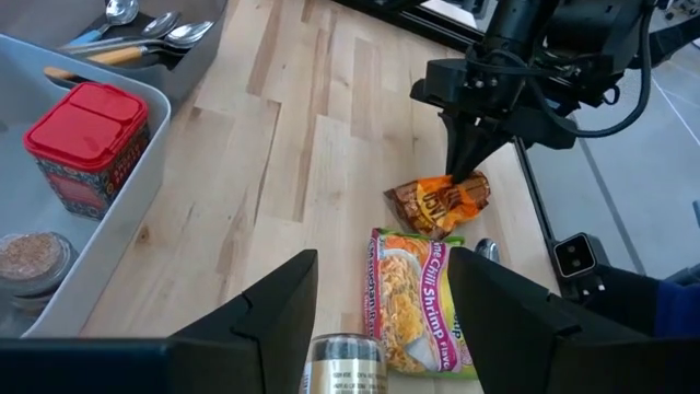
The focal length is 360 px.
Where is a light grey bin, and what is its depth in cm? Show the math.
Position in the image: (33, 212)
Endpoints: (85, 64), (85, 322)
Span in the image = 322 - 64 = 258 px
Physical span ≈ 18.1 cm
Distance = focal length * physical span / span in the image = 360 * 18.1 / 258 = 25.3 cm
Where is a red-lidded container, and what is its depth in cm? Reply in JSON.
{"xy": [89, 138], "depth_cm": 22.0}
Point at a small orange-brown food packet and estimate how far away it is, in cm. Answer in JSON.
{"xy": [433, 204], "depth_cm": 39.6}
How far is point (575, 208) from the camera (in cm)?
203.7
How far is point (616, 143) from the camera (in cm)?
254.7
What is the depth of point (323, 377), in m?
0.231
